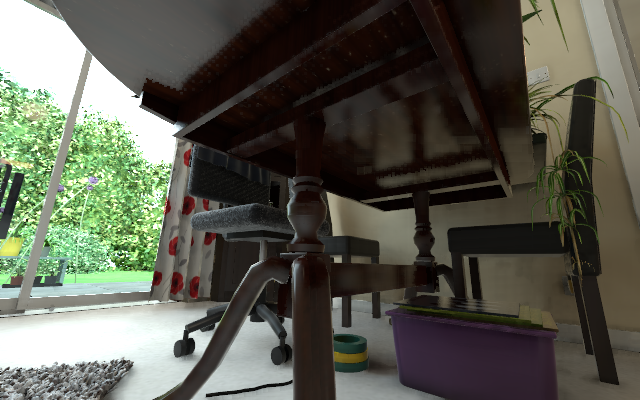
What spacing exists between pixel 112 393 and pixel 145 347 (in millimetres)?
380

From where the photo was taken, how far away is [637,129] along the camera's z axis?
1.164m

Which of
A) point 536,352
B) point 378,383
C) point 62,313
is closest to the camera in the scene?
point 536,352

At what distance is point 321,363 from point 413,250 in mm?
1439

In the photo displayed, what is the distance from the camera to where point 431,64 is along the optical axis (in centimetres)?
44.7

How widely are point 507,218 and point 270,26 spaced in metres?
1.485

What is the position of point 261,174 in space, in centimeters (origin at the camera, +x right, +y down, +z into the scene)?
(-33.5, -14.6, 152.8)

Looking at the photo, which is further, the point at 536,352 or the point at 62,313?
the point at 62,313

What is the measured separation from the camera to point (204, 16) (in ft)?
1.497

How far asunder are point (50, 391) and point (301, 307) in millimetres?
653

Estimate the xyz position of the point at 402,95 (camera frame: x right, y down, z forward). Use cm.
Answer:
(16.4, -20.8, 53.0)

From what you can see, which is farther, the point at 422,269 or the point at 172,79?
the point at 422,269

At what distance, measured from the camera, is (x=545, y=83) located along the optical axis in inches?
55.92

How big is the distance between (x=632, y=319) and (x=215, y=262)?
2450mm

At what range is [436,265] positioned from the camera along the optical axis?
1.150m

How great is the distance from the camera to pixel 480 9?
17.06 inches

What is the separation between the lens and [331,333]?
1.346 ft

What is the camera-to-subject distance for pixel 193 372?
19.51 inches

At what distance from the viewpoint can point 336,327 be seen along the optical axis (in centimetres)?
135.6

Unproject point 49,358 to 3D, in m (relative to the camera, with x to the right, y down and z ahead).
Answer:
(-0.863, 0.506, 0.850)

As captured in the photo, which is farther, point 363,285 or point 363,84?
point 363,285

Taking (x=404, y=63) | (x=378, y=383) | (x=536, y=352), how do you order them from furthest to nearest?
(x=378, y=383)
(x=536, y=352)
(x=404, y=63)

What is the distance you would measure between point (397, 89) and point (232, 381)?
82.2 cm
